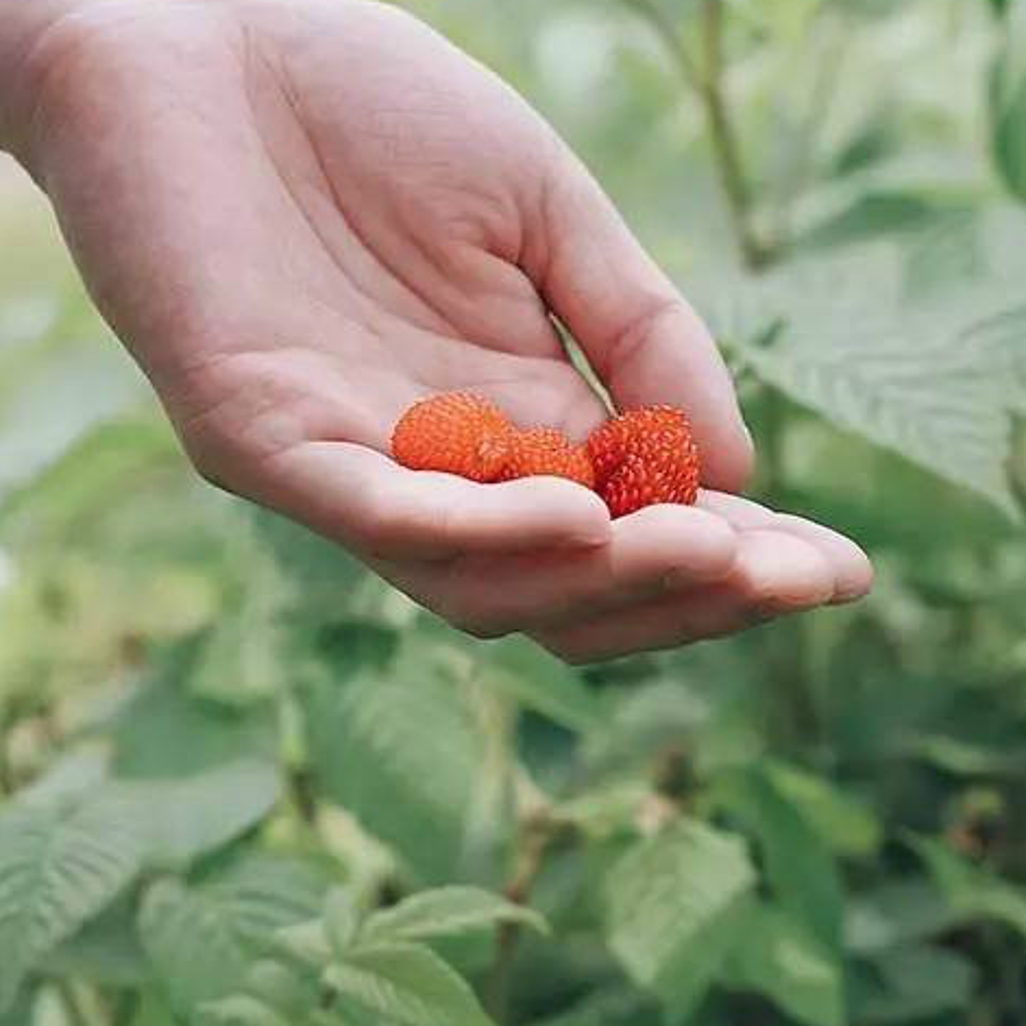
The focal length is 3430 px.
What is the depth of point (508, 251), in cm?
60.0
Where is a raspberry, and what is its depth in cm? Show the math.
Position in the image: (454, 436)
Opposite edges: (395, 432), (510, 441)
Apparent size = √((510 - 395)² + (441 - 432)²) = 115 px
True size ≈ 1.9 cm
Depth = focal length × true size / apparent size = 3430 × 1.9 / 115 = 56.7 cm
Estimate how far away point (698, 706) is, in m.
0.70
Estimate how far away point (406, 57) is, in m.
0.60
